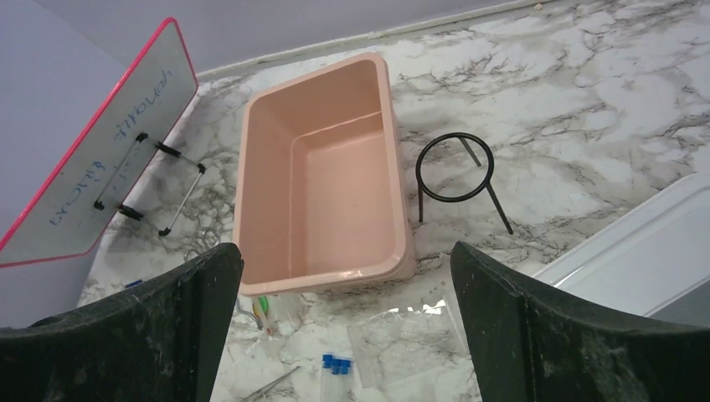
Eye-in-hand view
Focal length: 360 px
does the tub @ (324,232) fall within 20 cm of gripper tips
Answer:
no
